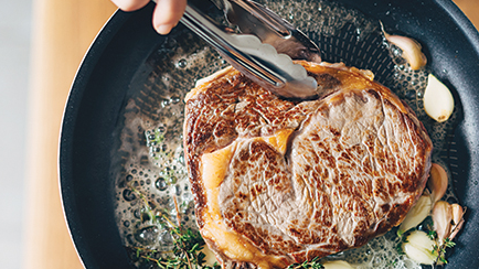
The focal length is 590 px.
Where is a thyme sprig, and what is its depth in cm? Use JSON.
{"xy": [197, 257], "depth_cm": 37.0}
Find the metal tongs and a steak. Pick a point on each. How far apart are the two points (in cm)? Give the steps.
Metal tongs: pixel (246, 34), depth ≈ 34.9 cm
Steak: pixel (298, 168), depth ≈ 35.9 cm
Offset across the image ≈ 8.4 cm
Depth offset = 35.9 - 34.9 = 1.0 cm
Distance = √(offset across the image² + depth offset²) = √(8.4² + 1.0²) = 8.5 cm
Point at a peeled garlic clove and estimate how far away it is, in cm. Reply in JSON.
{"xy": [437, 99], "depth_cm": 39.2}
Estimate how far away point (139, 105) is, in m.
0.391
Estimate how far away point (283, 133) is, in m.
0.356
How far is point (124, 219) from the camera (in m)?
0.385
